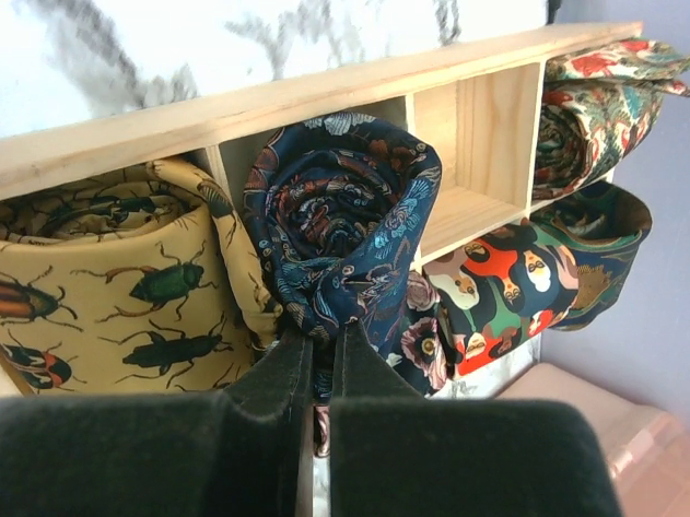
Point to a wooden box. x=269, y=100
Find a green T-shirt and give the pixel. not in frame
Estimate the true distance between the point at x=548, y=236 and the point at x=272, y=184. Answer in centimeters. 13.9 centimeters
